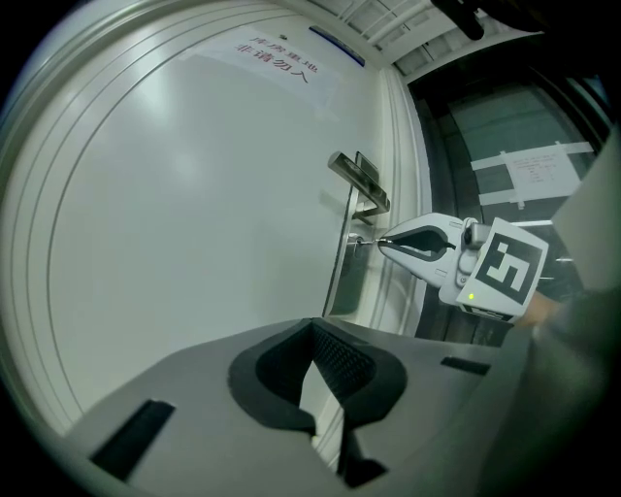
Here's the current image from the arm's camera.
deeper object, the surface at <239, 193> vs the surface at <306, 207> = surface at <306, 207>
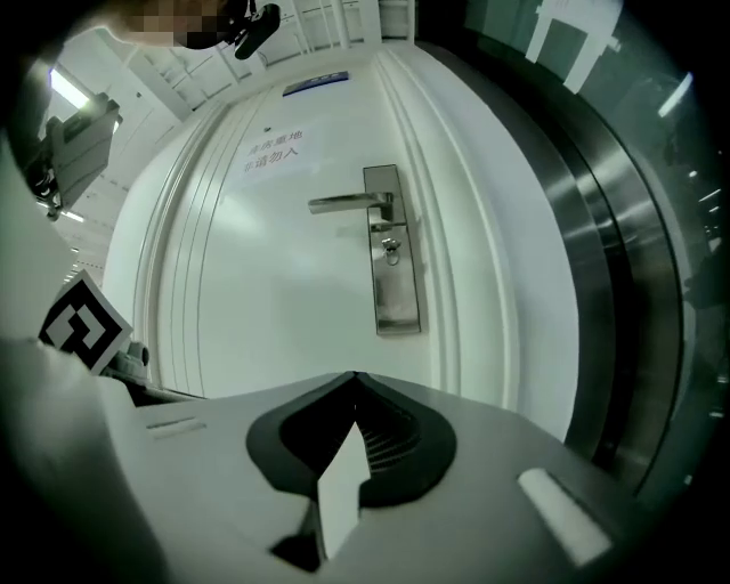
deeper object, the surface at <224, 177> vs the surface at <295, 313> = surface at <224, 177>
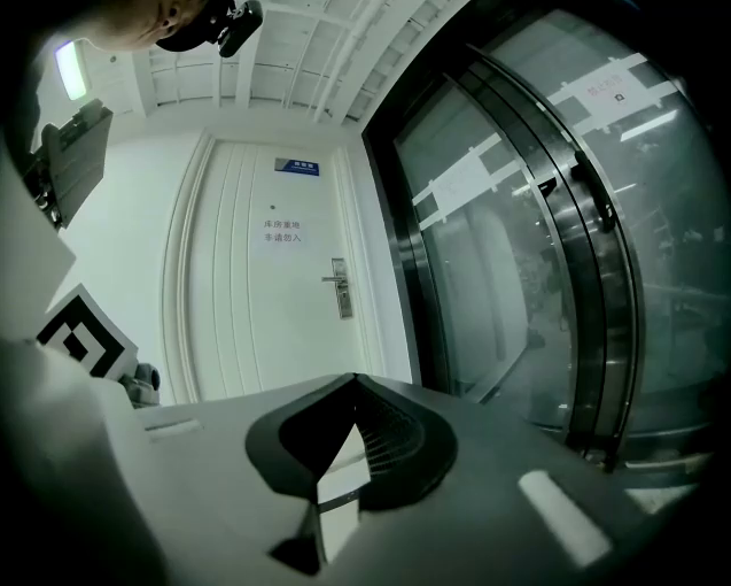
deeper object, the surface at <414, 362> vs the surface at <209, 341> = surface at <414, 362>
